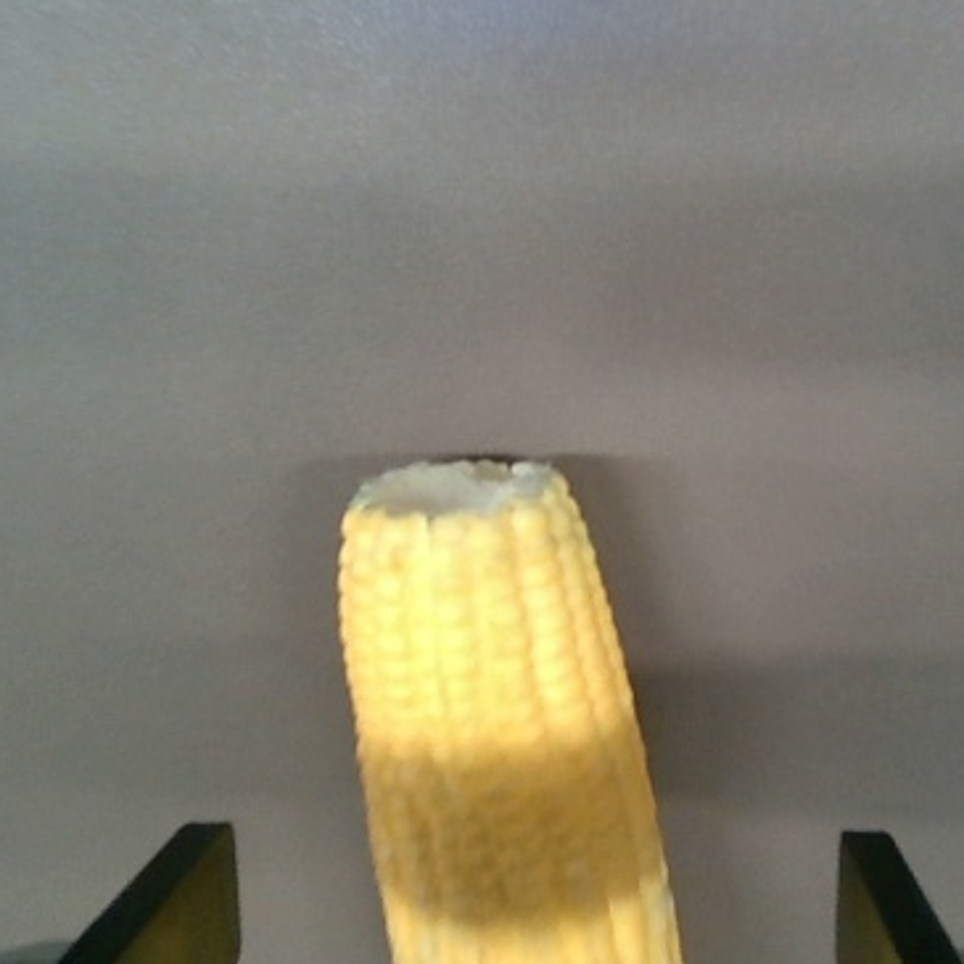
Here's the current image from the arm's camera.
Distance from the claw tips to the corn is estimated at 26 millimeters.
